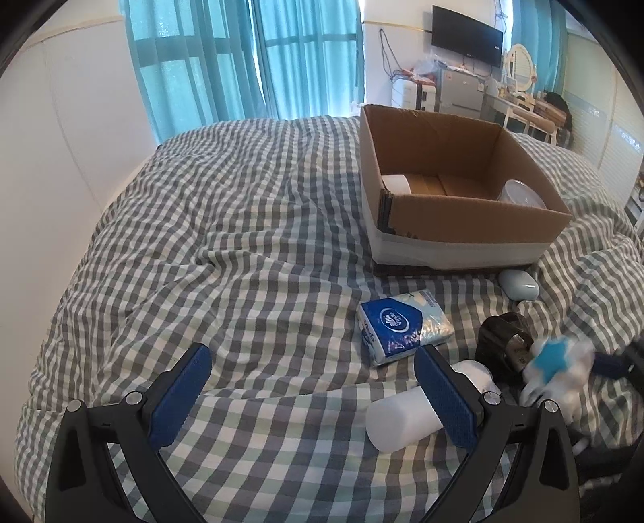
### what depth is the point at (x=263, y=447) at
[mm] Reply in plain English.
Relative to the camera, the point at (x=263, y=447) sits at a depth of 113mm.

### For the log: distance between the point at (x=232, y=283) and the point at (x=438, y=411)? [mm] Reply in plain English.
The real-world distance between the point at (x=232, y=283) and the point at (x=438, y=411) is approximately 205mm.

### Looking at this photo, would you say the point at (x=232, y=283) is nearer to the camera than the point at (x=272, y=342)? True or false?
false

### How far apart, point to point, are the point at (x=263, y=447) and the point at (x=136, y=364)? [mm] Reply in plain English.
From the point at (x=263, y=447) to the point at (x=136, y=364) it is 129mm.

